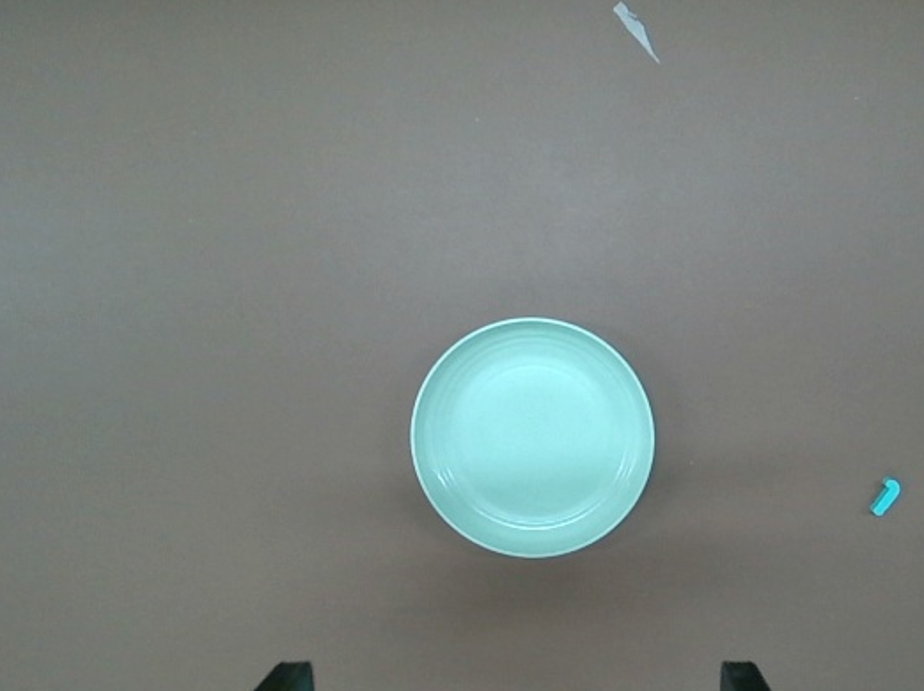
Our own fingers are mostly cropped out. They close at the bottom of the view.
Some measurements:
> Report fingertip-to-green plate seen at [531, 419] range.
41.6 centimeters
